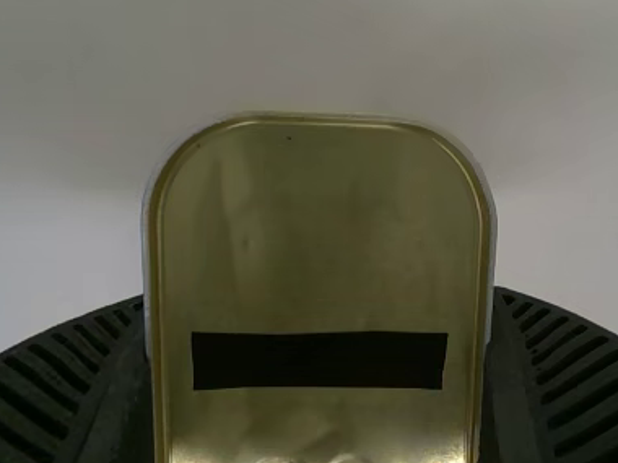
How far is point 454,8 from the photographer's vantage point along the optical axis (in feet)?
0.607

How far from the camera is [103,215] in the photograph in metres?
0.192

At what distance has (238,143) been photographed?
0.332 ft

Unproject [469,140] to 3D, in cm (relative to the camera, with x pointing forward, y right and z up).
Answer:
(18.7, 4.8, 2.7)

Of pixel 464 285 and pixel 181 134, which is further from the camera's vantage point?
pixel 181 134

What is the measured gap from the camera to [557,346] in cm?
9.4

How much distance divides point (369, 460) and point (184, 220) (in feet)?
0.160

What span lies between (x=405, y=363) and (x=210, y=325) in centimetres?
3.2

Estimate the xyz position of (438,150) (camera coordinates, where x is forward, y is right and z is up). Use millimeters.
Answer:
(100, 21, 13)

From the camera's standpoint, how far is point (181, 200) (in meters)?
0.102

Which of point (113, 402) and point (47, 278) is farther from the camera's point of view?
point (47, 278)

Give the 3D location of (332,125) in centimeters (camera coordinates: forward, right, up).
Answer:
(10.1, 0.4, 1.6)

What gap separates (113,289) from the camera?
19.2cm

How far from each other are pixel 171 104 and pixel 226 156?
95 mm

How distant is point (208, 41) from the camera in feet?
0.618

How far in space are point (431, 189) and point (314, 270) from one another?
0.023 metres

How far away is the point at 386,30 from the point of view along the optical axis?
0.186 meters

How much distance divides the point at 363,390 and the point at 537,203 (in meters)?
0.109

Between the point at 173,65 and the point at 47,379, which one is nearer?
the point at 47,379

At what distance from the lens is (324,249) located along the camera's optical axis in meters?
0.102
